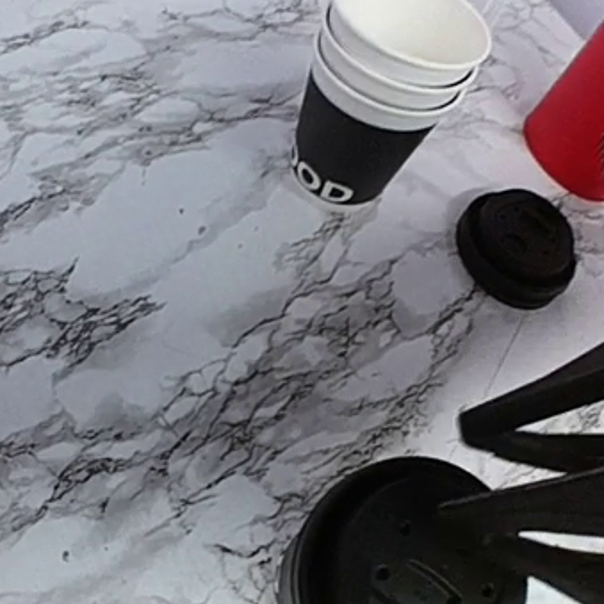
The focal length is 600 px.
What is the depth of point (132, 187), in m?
0.349
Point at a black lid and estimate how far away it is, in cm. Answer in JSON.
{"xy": [514, 236], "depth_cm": 39.0}
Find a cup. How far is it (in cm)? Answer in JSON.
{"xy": [396, 16], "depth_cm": 29.8}
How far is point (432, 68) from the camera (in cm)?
25.9
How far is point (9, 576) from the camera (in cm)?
24.7
